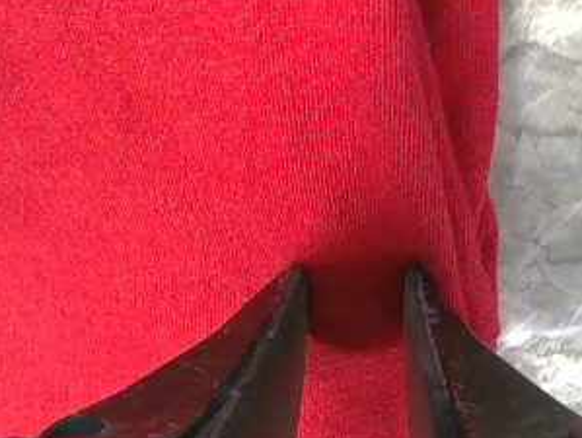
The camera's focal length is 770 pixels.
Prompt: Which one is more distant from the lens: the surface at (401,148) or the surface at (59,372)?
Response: the surface at (59,372)

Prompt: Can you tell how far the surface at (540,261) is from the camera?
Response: 14.4 centimetres

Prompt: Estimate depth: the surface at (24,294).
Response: 17.6 centimetres

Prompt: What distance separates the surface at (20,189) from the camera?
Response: 16.1 centimetres

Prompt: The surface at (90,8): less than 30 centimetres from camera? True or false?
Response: true

